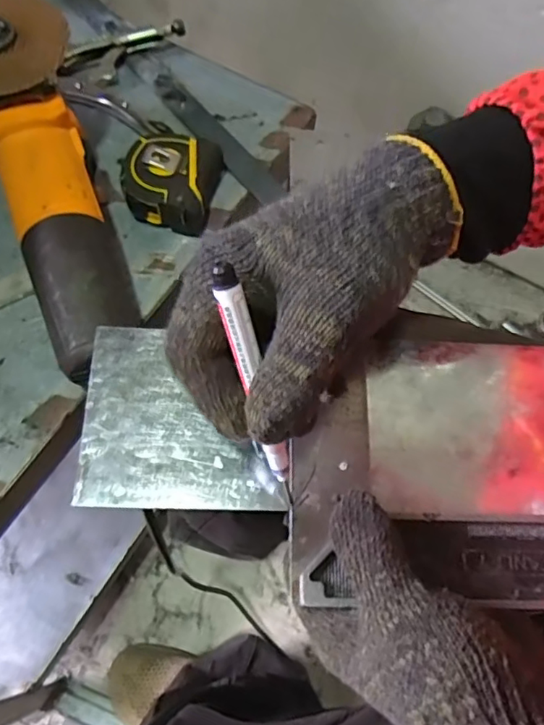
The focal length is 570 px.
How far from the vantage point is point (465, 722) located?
0.749 ft

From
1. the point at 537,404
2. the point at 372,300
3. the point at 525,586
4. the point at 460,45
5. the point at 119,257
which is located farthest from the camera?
the point at 460,45

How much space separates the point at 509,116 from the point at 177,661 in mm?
744

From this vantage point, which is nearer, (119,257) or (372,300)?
(372,300)

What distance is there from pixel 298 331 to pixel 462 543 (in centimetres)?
15.4

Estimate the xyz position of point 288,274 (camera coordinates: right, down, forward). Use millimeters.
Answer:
(6, -35, 228)

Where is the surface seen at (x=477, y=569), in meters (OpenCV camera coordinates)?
(0.105, 0.105, 0.291)

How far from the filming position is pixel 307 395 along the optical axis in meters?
0.229

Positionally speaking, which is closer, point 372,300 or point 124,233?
point 372,300

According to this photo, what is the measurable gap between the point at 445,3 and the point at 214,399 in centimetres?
74.7

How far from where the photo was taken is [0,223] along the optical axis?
1.440 ft

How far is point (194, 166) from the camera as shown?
42.9 cm

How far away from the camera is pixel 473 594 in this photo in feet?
0.933

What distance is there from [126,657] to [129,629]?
0.061 meters

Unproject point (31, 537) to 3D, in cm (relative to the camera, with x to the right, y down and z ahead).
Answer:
(-30.5, 22.2, 72.3)

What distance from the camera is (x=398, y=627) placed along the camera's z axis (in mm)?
239

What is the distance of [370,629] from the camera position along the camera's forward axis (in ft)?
0.819

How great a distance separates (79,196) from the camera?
38.6 centimetres

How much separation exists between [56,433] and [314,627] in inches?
8.16

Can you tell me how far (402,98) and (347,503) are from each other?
0.813 metres

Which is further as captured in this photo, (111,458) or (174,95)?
(174,95)

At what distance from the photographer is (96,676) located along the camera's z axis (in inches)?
30.85

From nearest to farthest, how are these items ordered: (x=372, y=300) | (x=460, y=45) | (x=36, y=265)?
(x=372, y=300) < (x=36, y=265) < (x=460, y=45)
